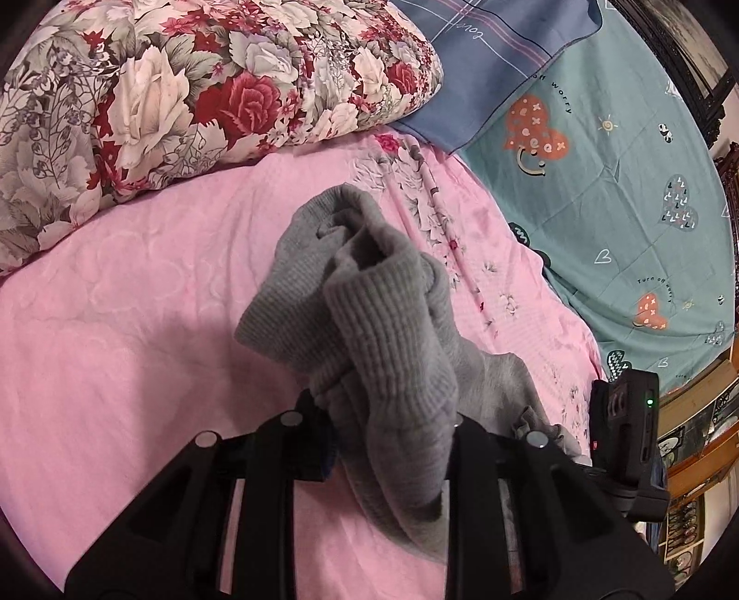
From this vantage point, how far off is the surface at (177, 447)? [centimetres]
9.7 cm
From this vantage point, how far off is the surface at (479, 329)? [centimetres]
33.2 cm
From this vantage point, how far off is the surface at (515, 374)? [centimetres]
28.1 cm
From this vantage point, how far off is the surface at (594, 369)? [centimetres]
60.0 cm
